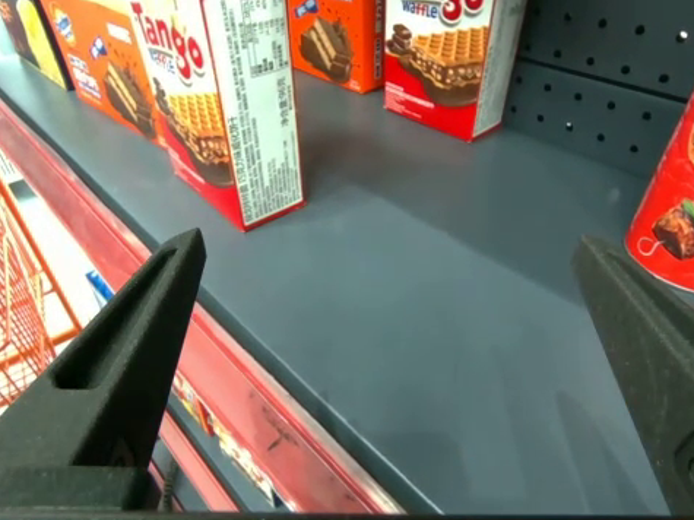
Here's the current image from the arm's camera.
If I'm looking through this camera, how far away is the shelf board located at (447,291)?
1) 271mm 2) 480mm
1)

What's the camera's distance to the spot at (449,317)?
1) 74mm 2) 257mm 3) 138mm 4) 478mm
2)

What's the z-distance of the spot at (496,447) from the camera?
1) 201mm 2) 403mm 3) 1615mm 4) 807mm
1)

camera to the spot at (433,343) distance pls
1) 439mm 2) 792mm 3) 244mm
3)

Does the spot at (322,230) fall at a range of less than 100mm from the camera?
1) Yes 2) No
2)

